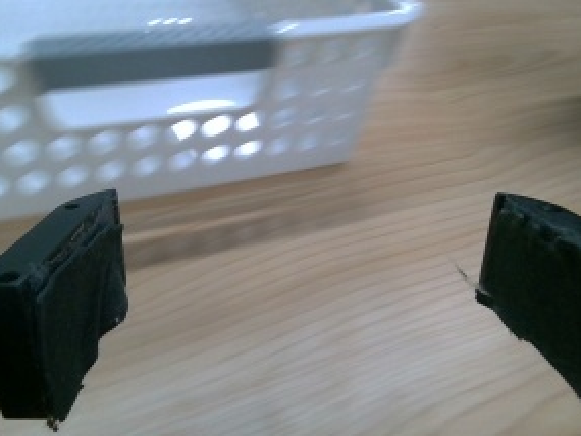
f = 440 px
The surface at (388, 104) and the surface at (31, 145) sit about 209 millimeters from each other.
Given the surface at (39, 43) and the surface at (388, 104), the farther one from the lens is the surface at (388, 104).
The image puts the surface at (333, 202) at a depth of 217 millimeters.
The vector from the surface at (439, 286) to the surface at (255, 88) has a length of 112 millimeters.
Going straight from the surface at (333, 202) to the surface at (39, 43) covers 139 millimeters.
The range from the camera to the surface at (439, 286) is 191 millimeters.
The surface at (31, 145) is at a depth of 162 millimeters.
